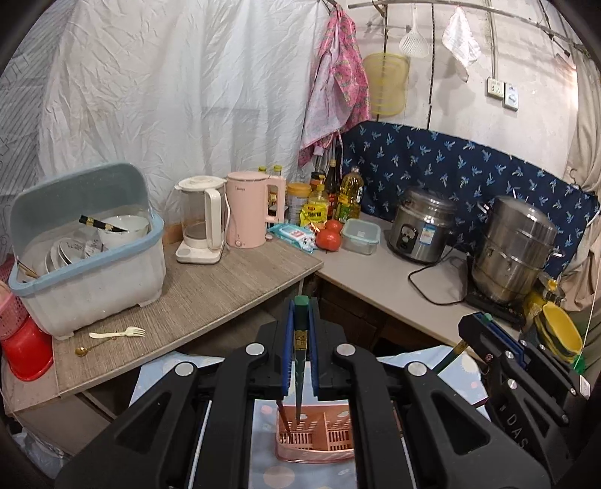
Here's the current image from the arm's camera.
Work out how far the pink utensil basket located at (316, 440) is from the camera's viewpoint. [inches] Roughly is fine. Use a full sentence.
The camera sees the pink utensil basket located at (316, 440) at a depth of 10 in.
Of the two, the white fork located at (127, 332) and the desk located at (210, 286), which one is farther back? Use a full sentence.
Comparing the desk located at (210, 286) and the white fork located at (127, 332), the more distant object is the desk.
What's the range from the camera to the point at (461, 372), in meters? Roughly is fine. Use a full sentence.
The point at (461, 372) has a depth from the camera of 0.38 m.
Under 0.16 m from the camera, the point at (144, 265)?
No.
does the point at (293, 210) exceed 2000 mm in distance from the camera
No.
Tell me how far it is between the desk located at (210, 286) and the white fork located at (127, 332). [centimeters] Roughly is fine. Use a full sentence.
A string stretched from the desk located at (210, 286) to the white fork located at (127, 332) would measure 25 cm.
